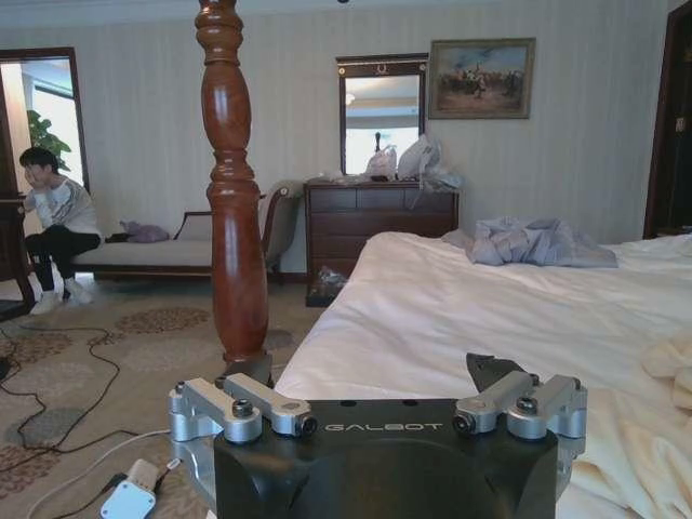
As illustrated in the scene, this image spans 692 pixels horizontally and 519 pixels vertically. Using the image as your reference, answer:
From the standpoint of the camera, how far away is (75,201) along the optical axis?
3140 mm

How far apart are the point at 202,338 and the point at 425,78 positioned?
8.724 feet

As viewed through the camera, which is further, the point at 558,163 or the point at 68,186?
the point at 558,163

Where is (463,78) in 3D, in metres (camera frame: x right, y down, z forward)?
(0.930, -1.517, 3.463)

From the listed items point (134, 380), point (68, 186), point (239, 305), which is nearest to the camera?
point (239, 305)

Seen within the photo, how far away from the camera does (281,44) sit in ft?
11.739

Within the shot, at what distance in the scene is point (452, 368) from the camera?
1.585 feet

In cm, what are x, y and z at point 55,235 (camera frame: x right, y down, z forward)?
(-212.7, -21.1, 305.9)

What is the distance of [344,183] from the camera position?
10.588 feet

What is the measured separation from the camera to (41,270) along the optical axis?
3.083m

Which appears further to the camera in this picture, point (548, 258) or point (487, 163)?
point (487, 163)

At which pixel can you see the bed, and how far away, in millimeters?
[433, 302], 750 millimeters

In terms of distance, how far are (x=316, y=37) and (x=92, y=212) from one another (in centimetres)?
229.3

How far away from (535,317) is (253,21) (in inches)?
148.36

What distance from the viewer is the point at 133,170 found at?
3.890 meters

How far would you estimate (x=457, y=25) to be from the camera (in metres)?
3.411

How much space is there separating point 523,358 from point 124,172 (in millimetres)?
4193

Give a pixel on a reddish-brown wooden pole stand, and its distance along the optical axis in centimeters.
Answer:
(234,184), 70.0 centimeters

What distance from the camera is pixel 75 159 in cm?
421.5
